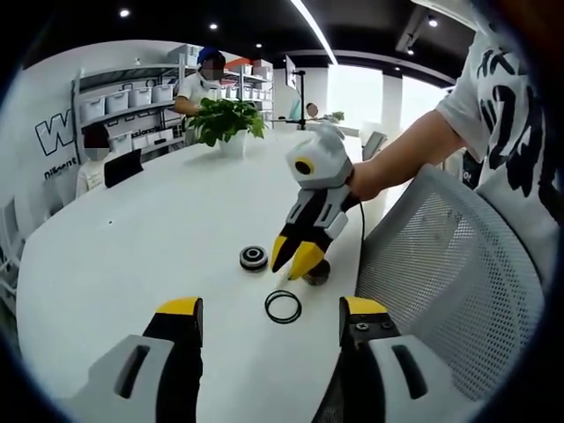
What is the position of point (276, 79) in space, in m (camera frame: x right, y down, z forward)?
(-0.092, -4.192, 4.714)

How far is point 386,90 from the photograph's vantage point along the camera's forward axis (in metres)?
3.684

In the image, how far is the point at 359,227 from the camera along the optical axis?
36.3 centimetres

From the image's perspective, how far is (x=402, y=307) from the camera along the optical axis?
17.4cm

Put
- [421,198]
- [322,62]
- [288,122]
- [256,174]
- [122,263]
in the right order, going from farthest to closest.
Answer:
1. [322,62]
2. [288,122]
3. [256,174]
4. [122,263]
5. [421,198]

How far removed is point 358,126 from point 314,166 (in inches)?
212.59

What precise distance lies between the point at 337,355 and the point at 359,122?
556.1cm

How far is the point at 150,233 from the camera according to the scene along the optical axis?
340mm

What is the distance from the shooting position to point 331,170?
0.218m

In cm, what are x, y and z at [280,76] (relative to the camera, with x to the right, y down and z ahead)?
(4.5, -427.6, 462.5)

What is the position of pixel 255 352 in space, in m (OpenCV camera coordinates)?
(-0.027, 0.155, 0.165)

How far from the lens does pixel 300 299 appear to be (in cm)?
22.9

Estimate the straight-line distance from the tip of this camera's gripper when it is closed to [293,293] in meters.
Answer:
0.132

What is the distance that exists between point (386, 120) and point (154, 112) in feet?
17.729

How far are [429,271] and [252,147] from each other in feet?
3.367

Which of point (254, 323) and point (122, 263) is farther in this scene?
point (122, 263)

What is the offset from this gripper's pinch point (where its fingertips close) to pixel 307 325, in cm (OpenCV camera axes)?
(3.0, 7.6, 7.9)

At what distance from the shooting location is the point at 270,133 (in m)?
1.515

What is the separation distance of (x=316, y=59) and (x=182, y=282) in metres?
6.049

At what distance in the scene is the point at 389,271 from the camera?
0.232m

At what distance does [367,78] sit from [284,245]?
227.37 inches

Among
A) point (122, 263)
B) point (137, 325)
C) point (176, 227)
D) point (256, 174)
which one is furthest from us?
point (256, 174)

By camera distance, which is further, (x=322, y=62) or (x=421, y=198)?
(x=322, y=62)

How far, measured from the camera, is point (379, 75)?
3.555 meters

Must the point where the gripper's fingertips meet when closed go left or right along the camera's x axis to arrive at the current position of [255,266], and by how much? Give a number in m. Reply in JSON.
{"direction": "left", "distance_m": 0.038}

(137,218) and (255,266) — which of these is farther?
(137,218)

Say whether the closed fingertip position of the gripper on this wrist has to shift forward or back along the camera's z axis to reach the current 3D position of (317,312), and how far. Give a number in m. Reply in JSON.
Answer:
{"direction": "forward", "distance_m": 0.095}
